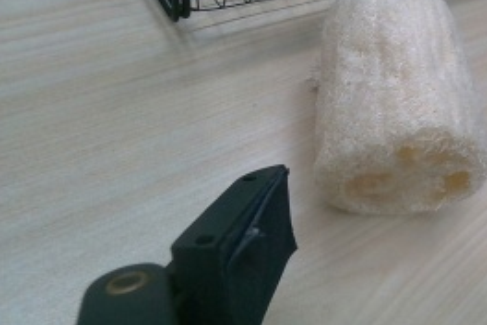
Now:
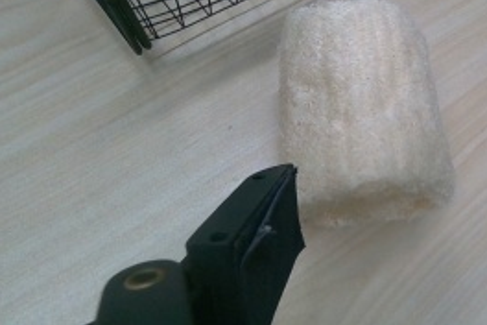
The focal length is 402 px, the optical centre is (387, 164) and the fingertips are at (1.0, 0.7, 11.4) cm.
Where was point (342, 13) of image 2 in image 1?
out of view
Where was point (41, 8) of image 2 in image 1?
out of view
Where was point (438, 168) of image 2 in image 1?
[483, 139]
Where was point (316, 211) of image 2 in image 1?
[359, 169]
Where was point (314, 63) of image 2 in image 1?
[368, 31]
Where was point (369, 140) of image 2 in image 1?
[426, 93]
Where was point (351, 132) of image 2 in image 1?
[409, 85]
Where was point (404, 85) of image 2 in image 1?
[451, 62]
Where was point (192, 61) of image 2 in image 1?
[223, 41]
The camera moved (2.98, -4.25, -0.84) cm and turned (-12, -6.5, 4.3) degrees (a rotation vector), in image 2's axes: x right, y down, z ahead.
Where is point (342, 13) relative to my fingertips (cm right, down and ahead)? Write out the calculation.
In image 1: out of view, so can't triangulate
Depth: about 14.5 cm
Right of the camera = (x - centre x) * depth / focal length = (342 - 387) * 14.5 / 402 = -1.6 cm
Down from the camera = (y - centre y) * depth / focal length = (13 - 164) * 14.5 / 402 = -5.4 cm
From the fingertips = (right, down, depth) - fingertips = (-1.6, -5.4, 14.5) - (1.0, 0.7, 11.4) = (-2.6, -6.1, 3.1) cm
Would closing now pinch that exact spot? no
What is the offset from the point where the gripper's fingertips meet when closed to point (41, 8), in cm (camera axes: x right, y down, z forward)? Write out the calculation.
In image 1: out of view, so can't triangulate
Depth: about 17.4 cm
Right of the camera = (x - centre x) * depth / focal length = (41 - 387) * 17.4 / 402 = -15.0 cm
Down from the camera = (y - centre y) * depth / focal length = (8 - 164) * 17.4 / 402 = -6.8 cm
From the fingertips = (right, down, depth) - fingertips = (-15.0, -6.8, 17.4) - (1.0, 0.7, 11.4) = (-16.0, -7.5, 6.0) cm
Would closing now pinch that exact spot? no
